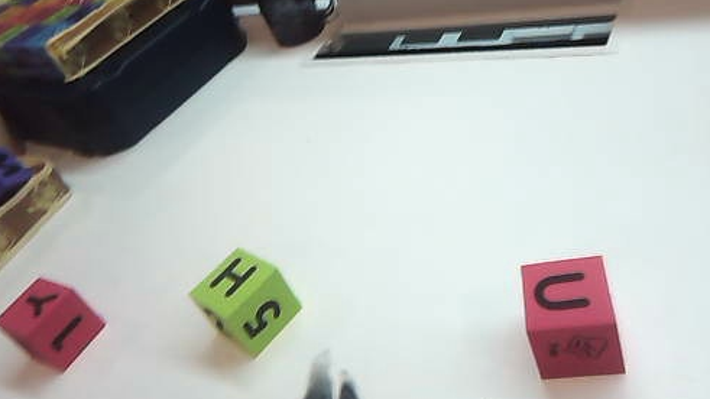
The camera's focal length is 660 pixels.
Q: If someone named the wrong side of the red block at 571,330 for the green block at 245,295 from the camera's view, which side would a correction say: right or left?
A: left
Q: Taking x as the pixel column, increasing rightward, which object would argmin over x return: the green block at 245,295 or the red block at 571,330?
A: the green block
